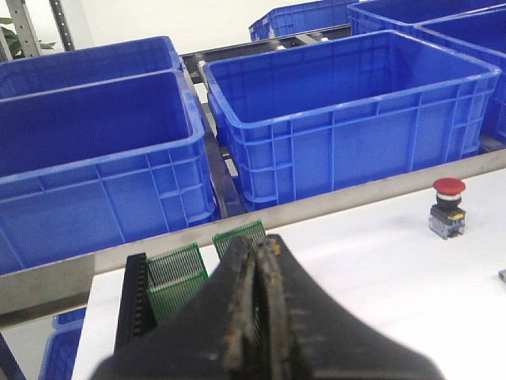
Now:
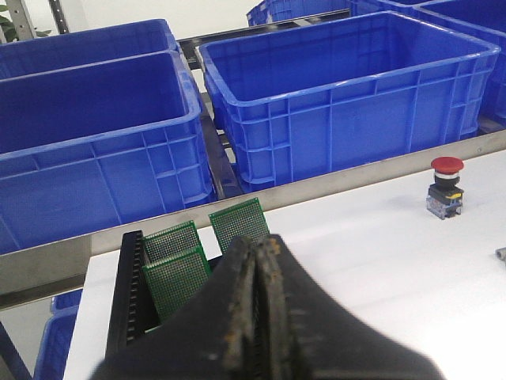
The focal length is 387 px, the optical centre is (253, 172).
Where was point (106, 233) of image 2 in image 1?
[110, 252]
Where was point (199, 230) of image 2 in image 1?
[202, 250]
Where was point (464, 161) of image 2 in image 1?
[466, 181]
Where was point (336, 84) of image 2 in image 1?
[338, 106]
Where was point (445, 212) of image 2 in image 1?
[447, 232]
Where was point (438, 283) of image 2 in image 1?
[441, 306]
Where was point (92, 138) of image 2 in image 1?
[97, 160]
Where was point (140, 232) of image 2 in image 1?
[144, 254]
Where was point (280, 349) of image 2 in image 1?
on the gripper
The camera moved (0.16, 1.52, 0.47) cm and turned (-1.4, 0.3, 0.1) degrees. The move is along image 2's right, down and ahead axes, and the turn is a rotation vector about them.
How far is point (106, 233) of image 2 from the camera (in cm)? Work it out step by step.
Same point in image 1: (110, 252)
Lens distortion: small
Corrected for the turn = (110, 252) rotated by (1.4, -0.3, -0.1) degrees = (109, 243)
Disparity in y = 243 - 233 = 10 px
Pixels from centre = 243 - 172 = 71 px
Depth = (focal length · move down - pixels from centre · move ahead) / disparity = (387 · 1.52 - 71 · 0.47) / 10 = (588.24 - 33.37) / 10 = 554.87 / 10 = 55.5 cm
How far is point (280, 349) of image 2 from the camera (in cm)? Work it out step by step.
Same point in image 1: it moves with the camera, so can't triangulate
Depth ≈ 7.6 cm
